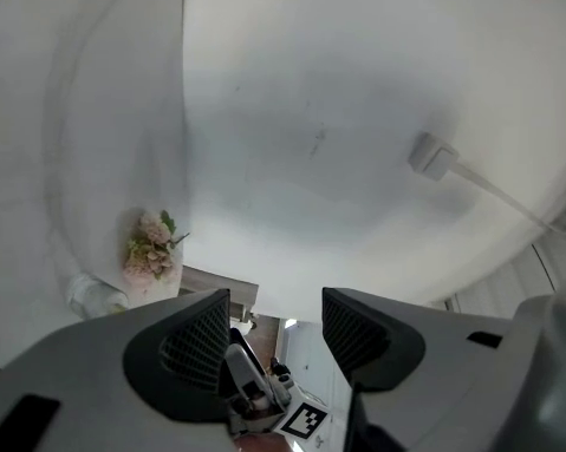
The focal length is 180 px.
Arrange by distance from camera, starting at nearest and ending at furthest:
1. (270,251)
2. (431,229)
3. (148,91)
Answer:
1. (148,91)
2. (431,229)
3. (270,251)

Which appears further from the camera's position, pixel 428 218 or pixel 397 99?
pixel 428 218

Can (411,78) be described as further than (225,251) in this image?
No

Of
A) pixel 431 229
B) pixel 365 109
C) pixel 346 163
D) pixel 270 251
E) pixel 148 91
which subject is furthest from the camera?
pixel 270 251

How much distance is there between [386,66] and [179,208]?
610 mm

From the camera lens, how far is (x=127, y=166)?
23.6 cm

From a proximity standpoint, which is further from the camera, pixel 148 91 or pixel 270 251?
pixel 270 251

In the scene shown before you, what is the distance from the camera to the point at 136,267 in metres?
0.28

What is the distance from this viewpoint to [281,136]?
359 millimetres

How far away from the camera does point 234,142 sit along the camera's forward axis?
0.38 metres

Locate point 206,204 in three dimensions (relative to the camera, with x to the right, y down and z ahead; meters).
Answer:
(-0.258, -0.067, 0.569)

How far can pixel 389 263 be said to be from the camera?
75.1cm

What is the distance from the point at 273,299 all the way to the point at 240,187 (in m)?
1.05

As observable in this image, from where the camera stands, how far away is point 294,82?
0.875 feet

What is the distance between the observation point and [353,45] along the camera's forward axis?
19.9 cm

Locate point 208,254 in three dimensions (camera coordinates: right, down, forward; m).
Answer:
(-0.369, 0.147, 0.857)

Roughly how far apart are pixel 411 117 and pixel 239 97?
1.191ft

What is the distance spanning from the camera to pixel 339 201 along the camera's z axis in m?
0.49

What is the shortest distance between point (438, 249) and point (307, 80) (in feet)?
2.73

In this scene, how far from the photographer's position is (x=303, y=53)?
224 millimetres

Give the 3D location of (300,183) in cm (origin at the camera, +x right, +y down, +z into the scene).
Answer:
(4.7, -11.2, 45.7)

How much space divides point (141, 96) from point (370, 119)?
0.43 m

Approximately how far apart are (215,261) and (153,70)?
2.808ft
